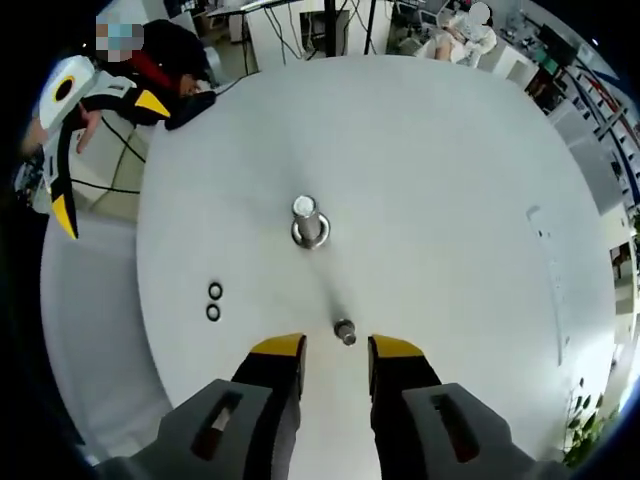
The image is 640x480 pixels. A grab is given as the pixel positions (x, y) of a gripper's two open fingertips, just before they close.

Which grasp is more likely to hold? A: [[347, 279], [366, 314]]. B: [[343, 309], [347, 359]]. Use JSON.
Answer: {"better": "B", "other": "misses"}

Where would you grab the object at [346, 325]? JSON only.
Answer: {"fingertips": [[338, 320], [353, 349]]}

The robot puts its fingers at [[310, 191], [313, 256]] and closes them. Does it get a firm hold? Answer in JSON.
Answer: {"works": true}

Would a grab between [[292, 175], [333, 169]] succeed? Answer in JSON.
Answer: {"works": false, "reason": "misses"}

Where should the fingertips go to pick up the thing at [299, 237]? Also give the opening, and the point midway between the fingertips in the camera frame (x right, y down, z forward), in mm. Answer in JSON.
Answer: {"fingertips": [[285, 228], [332, 215]], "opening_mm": 41, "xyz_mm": [-15, -19, 176]}

